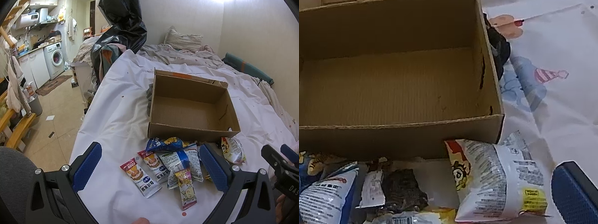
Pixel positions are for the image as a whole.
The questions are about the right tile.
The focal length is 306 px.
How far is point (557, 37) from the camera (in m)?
0.49
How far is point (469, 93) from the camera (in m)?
0.41
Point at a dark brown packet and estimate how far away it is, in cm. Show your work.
Location: (404, 187)
Edge pixels: (383, 192), (420, 189)
Size in pixels = √((420 - 383)² + (192 - 189)²) = 37 px
True size ≈ 3.5 cm
Depth = focal length · true size / size in pixels = 306 · 3.5 / 37 = 28.9 cm
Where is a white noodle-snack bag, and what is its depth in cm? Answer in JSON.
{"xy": [498, 180], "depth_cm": 24.6}
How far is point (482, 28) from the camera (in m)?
0.34
